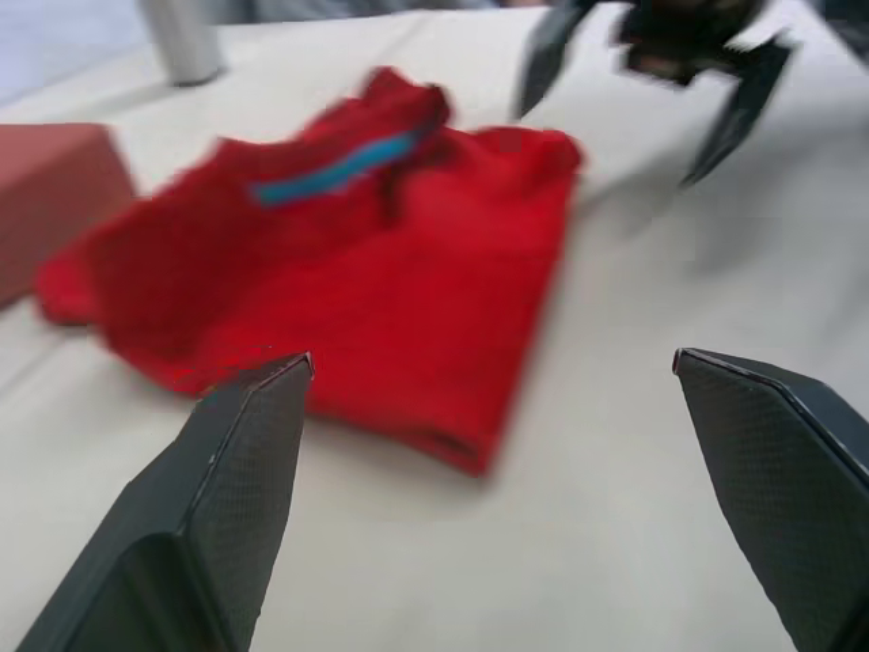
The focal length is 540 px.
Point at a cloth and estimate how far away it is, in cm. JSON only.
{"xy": [384, 243], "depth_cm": 25.9}
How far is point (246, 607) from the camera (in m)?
0.067
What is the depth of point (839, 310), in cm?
20.9
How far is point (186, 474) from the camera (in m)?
0.061
